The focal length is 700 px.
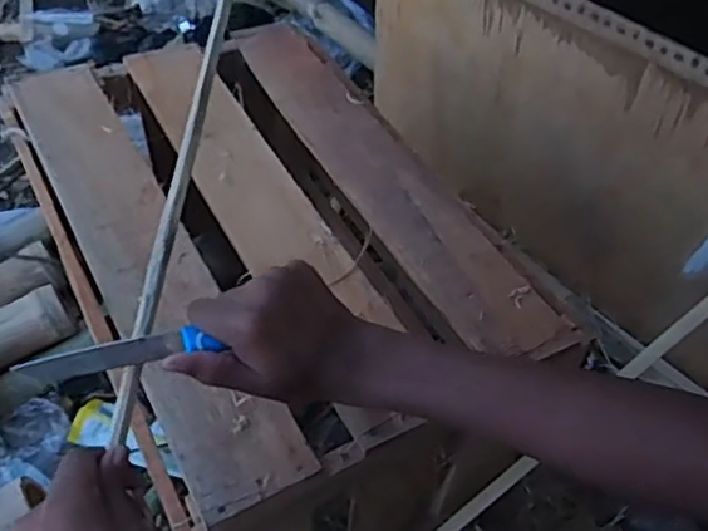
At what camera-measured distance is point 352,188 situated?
695mm

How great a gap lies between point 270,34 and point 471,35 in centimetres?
25.7

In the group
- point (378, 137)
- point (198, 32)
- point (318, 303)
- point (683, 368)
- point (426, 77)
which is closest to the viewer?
point (318, 303)

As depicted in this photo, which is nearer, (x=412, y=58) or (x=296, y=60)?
(x=296, y=60)

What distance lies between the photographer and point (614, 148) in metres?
0.797

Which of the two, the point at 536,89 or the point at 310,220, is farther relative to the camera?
the point at 536,89

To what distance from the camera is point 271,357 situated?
0.424 metres

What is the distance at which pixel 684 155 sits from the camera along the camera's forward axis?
2.376 ft

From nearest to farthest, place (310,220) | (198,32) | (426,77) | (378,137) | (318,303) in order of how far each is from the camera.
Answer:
(318,303) → (310,220) → (378,137) → (426,77) → (198,32)

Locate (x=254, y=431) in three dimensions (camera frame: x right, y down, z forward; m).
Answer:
(-0.071, 0.121, 0.508)

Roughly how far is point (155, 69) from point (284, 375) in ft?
1.715

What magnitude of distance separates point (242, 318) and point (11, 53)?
1.316m

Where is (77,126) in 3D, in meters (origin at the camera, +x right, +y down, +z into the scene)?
(-0.280, -0.140, 0.752)

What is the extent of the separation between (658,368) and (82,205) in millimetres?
673

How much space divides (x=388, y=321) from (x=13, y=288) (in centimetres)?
73.7

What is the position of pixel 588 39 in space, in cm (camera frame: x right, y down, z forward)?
(25.8, -24.7, 76.6)

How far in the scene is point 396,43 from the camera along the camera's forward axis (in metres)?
1.065

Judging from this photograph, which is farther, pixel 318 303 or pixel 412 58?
pixel 412 58

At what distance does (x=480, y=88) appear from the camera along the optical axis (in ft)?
3.104

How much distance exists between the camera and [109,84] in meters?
0.840

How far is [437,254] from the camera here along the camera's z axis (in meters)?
0.638

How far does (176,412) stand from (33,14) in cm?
132.6

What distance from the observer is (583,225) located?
0.889 m
